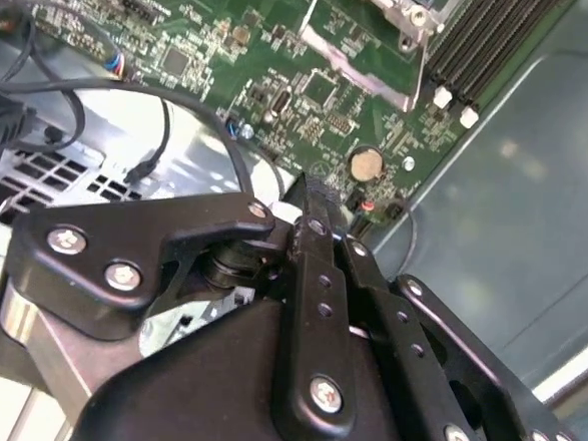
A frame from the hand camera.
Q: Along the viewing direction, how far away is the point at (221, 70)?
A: 216 mm
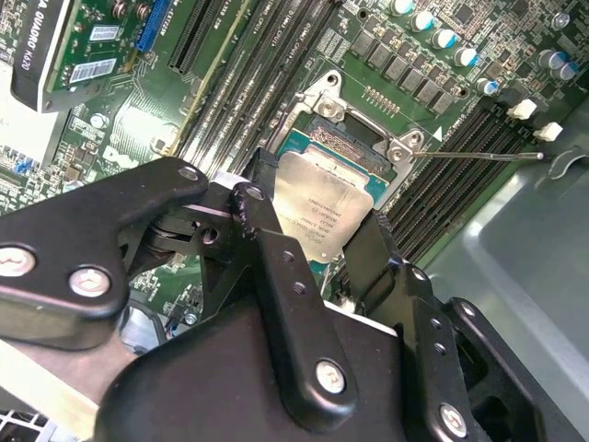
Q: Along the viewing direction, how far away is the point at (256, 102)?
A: 189 mm
